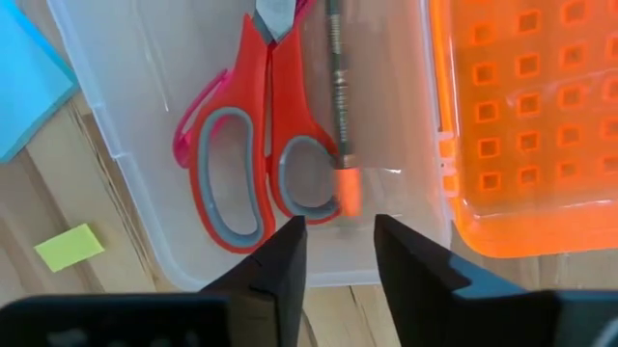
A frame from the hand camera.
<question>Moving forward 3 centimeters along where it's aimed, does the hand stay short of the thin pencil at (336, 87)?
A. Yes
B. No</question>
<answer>A.</answer>
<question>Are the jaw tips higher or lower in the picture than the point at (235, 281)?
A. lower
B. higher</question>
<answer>B.</answer>
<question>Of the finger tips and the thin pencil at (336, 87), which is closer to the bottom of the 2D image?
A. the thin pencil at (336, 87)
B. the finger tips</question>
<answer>B.</answer>
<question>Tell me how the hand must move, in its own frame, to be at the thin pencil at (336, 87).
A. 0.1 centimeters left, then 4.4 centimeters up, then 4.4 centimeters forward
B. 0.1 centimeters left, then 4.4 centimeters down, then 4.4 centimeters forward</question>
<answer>A.</answer>
